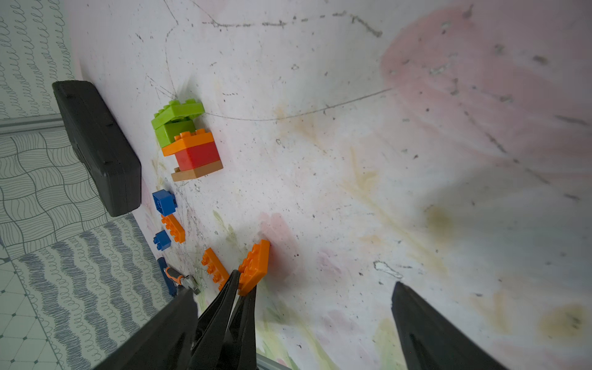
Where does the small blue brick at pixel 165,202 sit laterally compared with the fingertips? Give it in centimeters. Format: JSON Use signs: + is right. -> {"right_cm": -21.6}
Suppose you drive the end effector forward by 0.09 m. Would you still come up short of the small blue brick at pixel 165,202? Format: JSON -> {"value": true}
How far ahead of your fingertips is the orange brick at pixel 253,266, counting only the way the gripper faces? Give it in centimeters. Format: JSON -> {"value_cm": 8.7}
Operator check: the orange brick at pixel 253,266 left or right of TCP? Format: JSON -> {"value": "left"}
